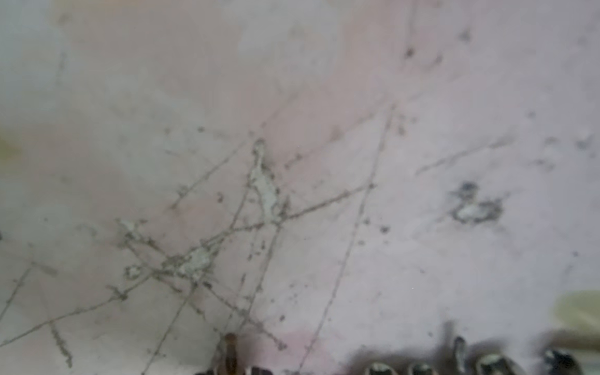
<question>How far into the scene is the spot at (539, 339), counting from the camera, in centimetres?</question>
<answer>10.9 cm</answer>
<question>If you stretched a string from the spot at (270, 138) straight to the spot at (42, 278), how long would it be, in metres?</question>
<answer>0.065 m</answer>
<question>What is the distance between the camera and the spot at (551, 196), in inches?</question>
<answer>3.4 in</answer>
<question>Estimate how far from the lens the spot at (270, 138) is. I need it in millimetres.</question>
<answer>69 mm</answer>
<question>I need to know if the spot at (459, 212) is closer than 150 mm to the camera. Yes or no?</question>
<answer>yes</answer>
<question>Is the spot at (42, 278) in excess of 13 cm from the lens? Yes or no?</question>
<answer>no</answer>
